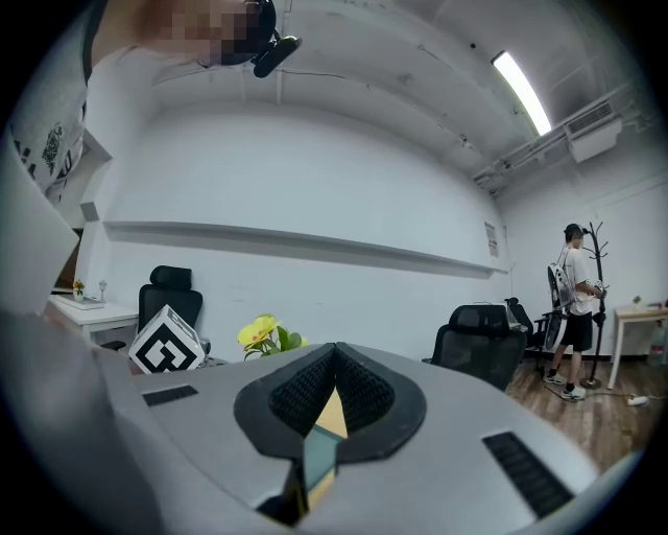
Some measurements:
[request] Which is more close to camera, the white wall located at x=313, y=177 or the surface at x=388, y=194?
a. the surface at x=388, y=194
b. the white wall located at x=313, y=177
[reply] b. the white wall located at x=313, y=177
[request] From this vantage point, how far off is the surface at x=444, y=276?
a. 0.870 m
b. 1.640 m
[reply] b. 1.640 m
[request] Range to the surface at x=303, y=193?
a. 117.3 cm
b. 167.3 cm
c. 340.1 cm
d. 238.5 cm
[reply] a. 117.3 cm
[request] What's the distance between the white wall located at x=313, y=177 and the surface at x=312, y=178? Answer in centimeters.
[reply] 1.6 cm
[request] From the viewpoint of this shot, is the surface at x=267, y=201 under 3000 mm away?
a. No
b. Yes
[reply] b. Yes
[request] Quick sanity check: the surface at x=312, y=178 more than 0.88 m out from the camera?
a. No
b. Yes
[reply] b. Yes
